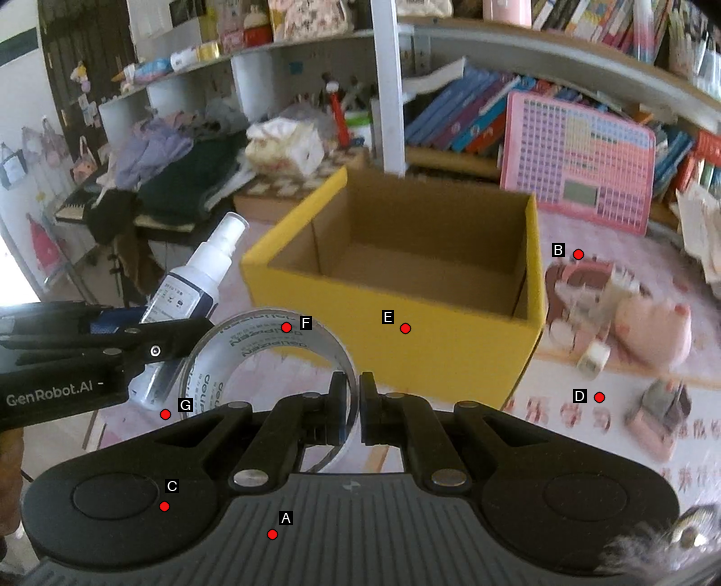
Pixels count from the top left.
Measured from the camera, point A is 4.1cm away.
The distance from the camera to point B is 43.0cm.
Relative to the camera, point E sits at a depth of 24.0cm.
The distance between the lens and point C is 4.3cm.
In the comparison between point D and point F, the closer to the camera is point F.
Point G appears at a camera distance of 29.6cm.
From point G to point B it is 59.1cm.
